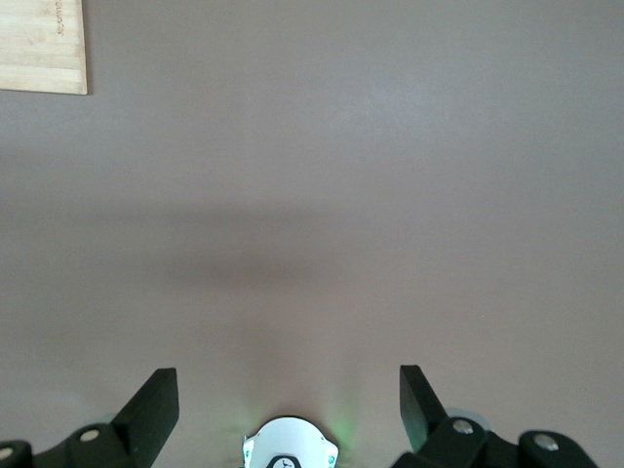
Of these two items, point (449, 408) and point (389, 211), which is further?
point (449, 408)

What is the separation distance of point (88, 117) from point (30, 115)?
0.328 feet

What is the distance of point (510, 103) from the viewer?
592 millimetres

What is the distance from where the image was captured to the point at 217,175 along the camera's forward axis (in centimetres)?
64.1

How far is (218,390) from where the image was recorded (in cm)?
73.6

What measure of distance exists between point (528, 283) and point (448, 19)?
0.456 metres

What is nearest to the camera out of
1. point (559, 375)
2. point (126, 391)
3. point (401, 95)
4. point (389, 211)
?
point (401, 95)

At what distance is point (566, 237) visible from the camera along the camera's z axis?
635mm

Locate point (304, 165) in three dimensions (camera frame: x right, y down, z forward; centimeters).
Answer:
(-1.6, -11.7, 63.0)

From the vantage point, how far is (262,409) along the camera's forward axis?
74.1cm

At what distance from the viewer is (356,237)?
2.143 feet

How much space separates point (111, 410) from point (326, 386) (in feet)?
1.449

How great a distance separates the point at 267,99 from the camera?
609 millimetres

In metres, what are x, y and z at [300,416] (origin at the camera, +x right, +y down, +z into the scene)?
(-0.027, 0.357, 0.740)

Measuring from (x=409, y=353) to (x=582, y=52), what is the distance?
0.565 m

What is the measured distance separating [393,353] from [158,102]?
60.1 cm

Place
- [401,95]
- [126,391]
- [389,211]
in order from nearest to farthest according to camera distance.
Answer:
[401,95] < [389,211] < [126,391]

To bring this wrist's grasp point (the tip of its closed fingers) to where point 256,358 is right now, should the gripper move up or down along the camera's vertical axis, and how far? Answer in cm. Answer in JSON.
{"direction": "down", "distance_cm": 17.4}

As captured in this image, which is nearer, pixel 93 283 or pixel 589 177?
pixel 589 177

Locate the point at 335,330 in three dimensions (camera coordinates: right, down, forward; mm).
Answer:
(39, 174, 694)

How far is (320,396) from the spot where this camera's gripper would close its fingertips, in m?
0.618

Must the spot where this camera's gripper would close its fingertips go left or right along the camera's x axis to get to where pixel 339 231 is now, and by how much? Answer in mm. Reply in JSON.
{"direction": "right", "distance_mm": 54}

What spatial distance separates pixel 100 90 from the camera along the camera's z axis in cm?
61.8

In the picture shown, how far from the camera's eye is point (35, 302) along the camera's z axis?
712 mm

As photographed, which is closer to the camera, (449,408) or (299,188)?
(299,188)

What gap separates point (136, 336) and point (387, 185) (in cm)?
54.8

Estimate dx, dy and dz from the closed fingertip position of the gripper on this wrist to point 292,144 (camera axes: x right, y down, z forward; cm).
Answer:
(-2.5, -21.0, 45.9)
